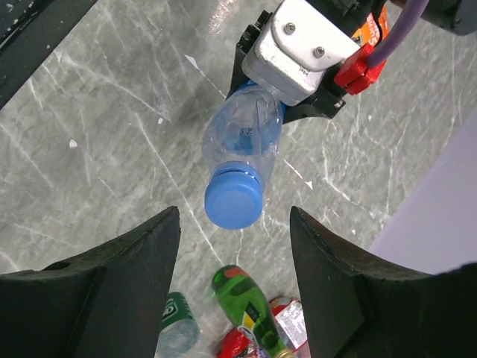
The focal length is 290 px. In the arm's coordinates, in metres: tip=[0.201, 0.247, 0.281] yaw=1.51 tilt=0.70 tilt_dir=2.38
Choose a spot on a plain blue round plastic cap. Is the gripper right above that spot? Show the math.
Plain blue round plastic cap: at (234, 201)
Where the gripper would land: (227, 207)
Error right in the picture: about 0.004 m
Error up in the picture: about 0.003 m
Picture right, in the arm's axes = (cos(yaw), sin(yaw)) = (cos(1.51), sin(1.51)) = (0.061, 0.998)
Picture up, in the arm's axes = (-sin(yaw), cos(yaw)) = (-0.998, 0.061)
Move = error right * picture right + error up * picture up = 0.004 * (0.061, 0.998) + 0.003 * (-0.998, 0.061) = (-0.003, 0.004) m
New position = tip + move = (0.201, 0.247) + (-0.003, 0.004) = (0.198, 0.251) m
Length of the move = sqrt((-0.003)^2 + 0.004^2) = 0.005 m
Lined up (within 0.02 m)? 0.005 < 0.02, so yes
